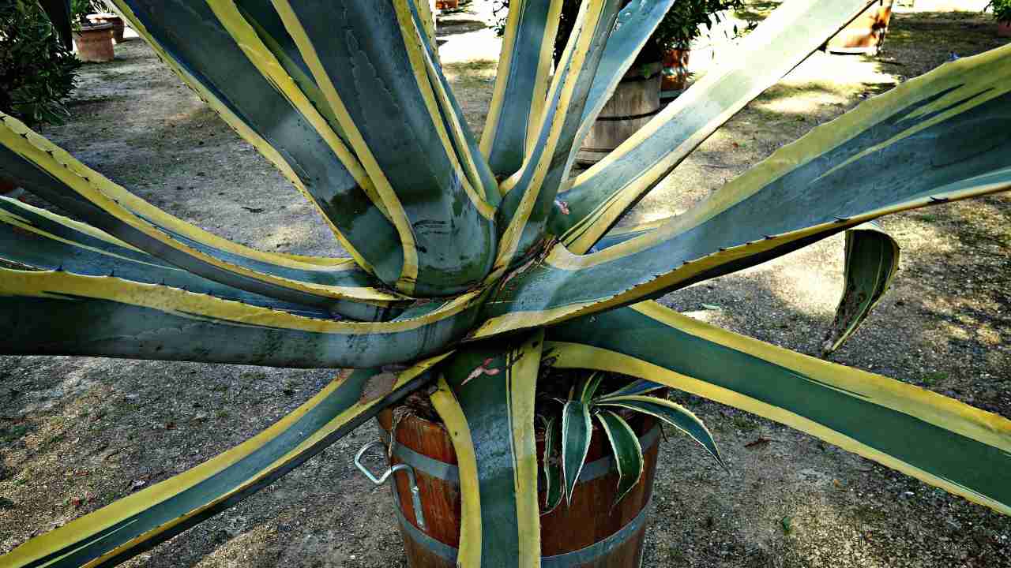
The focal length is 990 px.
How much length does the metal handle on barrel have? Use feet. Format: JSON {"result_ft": 0.5}
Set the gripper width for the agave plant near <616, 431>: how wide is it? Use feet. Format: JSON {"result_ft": 0.7}
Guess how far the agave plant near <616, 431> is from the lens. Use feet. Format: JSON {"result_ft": 4.9}
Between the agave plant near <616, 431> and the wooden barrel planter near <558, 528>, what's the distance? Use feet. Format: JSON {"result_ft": 0.7}
